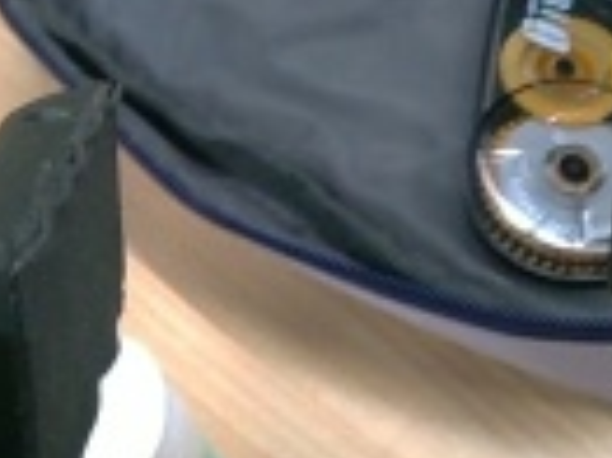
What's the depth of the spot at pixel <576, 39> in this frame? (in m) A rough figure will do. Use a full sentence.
The z-distance from the camera to the spot at pixel <576, 39> is 0.24 m.
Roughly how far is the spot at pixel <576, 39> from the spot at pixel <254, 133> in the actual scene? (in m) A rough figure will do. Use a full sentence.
The distance of the spot at pixel <576, 39> from the spot at pixel <254, 133> is about 0.08 m.
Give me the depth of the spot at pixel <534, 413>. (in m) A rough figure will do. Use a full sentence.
The camera is separated from the spot at pixel <534, 413> by 0.23 m.
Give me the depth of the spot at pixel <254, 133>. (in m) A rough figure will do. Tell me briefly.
The depth of the spot at pixel <254, 133> is 0.25 m.
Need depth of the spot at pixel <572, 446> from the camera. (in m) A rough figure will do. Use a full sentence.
The camera sees the spot at pixel <572, 446> at a depth of 0.23 m.
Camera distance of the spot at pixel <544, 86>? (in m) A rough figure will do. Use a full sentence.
From the lens, the spot at pixel <544, 86> is about 0.24 m away.
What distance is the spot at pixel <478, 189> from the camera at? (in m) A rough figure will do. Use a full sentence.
The range from the camera to the spot at pixel <478, 189> is 0.23 m.
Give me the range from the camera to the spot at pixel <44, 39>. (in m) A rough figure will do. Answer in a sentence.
The distance between the camera and the spot at pixel <44, 39> comes out to 0.25 m.
